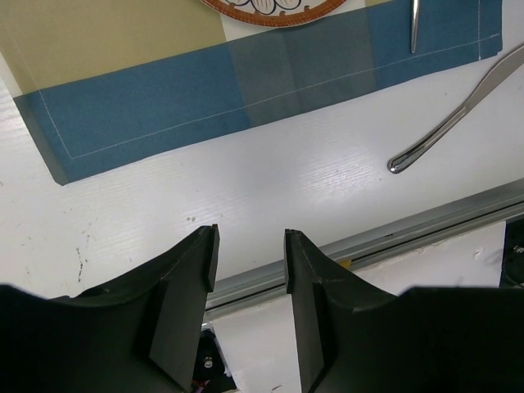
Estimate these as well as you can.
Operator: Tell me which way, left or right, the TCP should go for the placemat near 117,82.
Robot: left
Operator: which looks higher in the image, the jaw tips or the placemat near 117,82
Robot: the placemat near 117,82
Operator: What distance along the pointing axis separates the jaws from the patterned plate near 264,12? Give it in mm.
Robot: 205 millimeters
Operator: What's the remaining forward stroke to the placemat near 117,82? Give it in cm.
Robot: 17.3 centimeters
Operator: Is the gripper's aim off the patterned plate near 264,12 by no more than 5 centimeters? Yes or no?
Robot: yes
